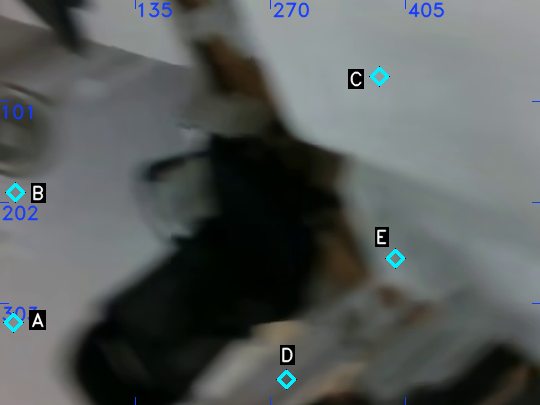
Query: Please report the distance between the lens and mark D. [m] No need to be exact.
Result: 1.6m
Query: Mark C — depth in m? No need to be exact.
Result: 0.7m
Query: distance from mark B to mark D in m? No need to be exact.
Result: 1.8m
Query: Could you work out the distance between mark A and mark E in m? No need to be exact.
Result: 2.1m
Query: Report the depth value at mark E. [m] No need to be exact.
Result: 1.5m
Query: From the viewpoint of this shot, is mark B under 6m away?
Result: Yes
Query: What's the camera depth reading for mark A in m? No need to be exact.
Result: 3.2m
